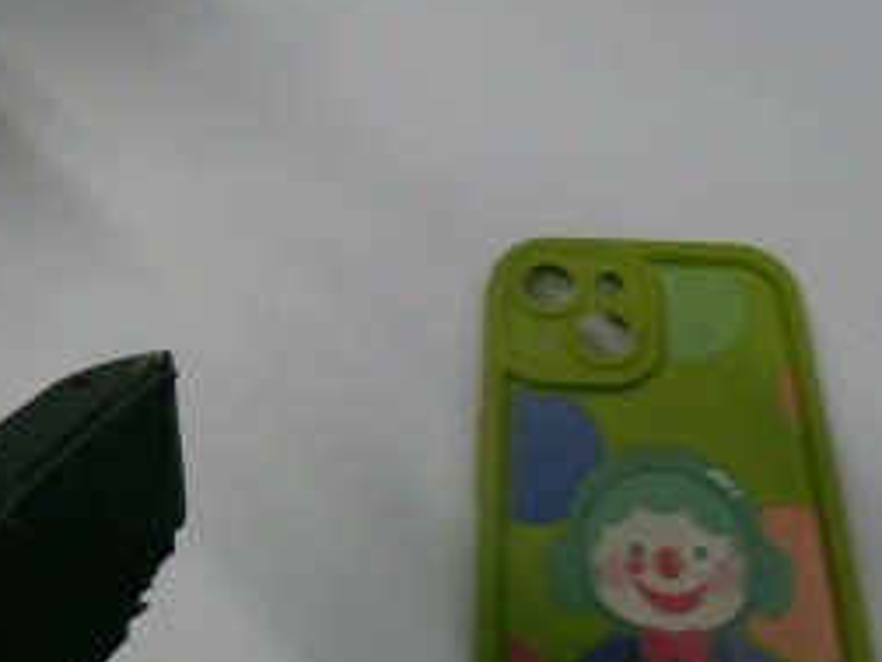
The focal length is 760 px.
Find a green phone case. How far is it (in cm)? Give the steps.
Position in the image: (673, 625)
Endpoints: (481, 490), (838, 490)
Size in pixels = 838 - 481 = 357 px
True size ≈ 7.3 cm
Depth = focal length · true size / size in pixels = 760 · 7.3 / 357 = 15.5 cm
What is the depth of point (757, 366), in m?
0.17
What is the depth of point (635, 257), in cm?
18.5
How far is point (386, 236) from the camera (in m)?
0.20
